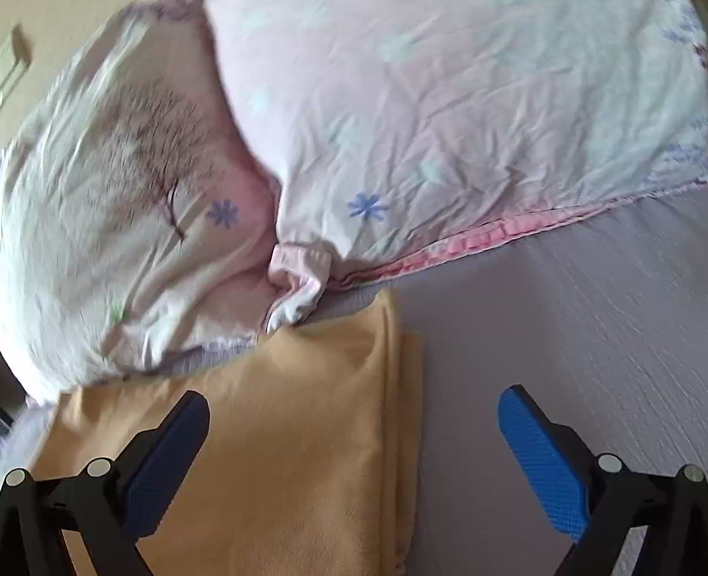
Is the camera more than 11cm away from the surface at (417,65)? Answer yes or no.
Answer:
Yes
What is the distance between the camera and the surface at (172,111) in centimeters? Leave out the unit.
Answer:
23.0
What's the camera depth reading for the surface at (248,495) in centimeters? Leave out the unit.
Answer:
16.7
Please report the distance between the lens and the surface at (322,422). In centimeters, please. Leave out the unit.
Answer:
18.6
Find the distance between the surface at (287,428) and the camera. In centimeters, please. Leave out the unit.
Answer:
19.5
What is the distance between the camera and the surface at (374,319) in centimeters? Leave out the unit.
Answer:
23.1
